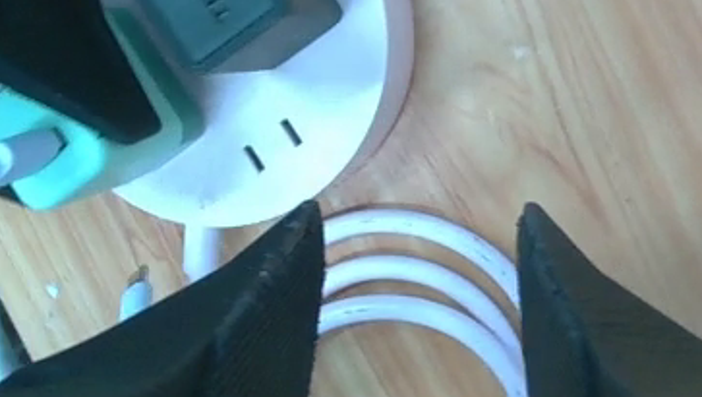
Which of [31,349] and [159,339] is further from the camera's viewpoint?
[31,349]

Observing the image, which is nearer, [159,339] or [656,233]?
[159,339]

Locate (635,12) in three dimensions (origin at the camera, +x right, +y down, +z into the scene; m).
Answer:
(0.078, -0.051, 0.217)

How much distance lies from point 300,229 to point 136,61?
0.089 metres

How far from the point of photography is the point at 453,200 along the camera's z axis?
9.53 inches

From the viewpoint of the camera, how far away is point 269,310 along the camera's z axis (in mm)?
103

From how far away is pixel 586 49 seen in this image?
22.3 centimetres

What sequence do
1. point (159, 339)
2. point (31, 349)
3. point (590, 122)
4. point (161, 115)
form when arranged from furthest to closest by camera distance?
1. point (31, 349)
2. point (590, 122)
3. point (161, 115)
4. point (159, 339)

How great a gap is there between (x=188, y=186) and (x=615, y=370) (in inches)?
6.80

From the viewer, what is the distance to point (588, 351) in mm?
80

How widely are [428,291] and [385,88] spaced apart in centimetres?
6.8

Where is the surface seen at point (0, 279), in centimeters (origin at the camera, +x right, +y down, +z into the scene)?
(-11.2, 2.5, 29.0)

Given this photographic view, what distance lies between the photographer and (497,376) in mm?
245

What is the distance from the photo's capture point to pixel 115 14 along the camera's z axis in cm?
19.8

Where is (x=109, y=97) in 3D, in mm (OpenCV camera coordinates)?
(-51, -22, 184)

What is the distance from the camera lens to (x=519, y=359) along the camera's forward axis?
0.794ft

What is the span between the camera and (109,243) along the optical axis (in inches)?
10.86

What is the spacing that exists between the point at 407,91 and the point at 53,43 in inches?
3.81

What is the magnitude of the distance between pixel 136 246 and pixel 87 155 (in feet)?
0.302

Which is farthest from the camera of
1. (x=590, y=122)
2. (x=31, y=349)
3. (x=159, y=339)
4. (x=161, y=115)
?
(x=31, y=349)

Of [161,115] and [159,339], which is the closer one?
[159,339]

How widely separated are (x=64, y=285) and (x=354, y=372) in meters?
0.098

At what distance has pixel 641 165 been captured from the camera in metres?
0.225
